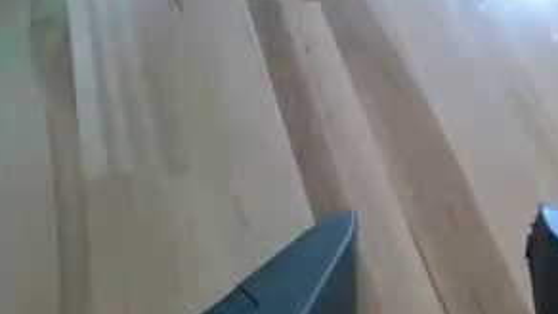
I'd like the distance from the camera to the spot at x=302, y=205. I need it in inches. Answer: About 10.7 inches.
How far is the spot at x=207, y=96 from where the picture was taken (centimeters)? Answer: About 29.4 centimeters.
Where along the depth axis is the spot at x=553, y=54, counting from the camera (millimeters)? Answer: About 401 millimeters.
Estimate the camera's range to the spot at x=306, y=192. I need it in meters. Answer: About 0.277 meters.
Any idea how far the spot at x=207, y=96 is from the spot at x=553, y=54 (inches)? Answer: About 9.8 inches.
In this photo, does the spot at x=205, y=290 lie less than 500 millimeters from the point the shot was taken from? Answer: Yes.
